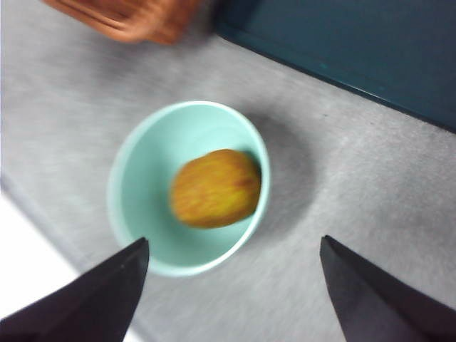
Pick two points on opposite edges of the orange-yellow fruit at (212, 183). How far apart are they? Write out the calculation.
Actual size ≈ 5.3 cm
Edge pixels: (201, 157), (229, 223)
Size in pixels = √((229 − 201)² + (223 − 157)²) = 72 px
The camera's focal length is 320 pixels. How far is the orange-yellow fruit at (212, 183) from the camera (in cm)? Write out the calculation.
Distance = focal length × actual size ÷ size in pixels = 320 × 5.3 ÷ 72 = 23.6 cm
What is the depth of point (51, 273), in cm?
31.5
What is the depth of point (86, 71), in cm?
36.1
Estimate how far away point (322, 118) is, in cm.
25.5
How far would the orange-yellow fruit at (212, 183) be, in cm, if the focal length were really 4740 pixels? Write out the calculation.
Distance = focal length × actual size ÷ size in pixels = 4740 × 5.3 ÷ 72 = 348.9 cm
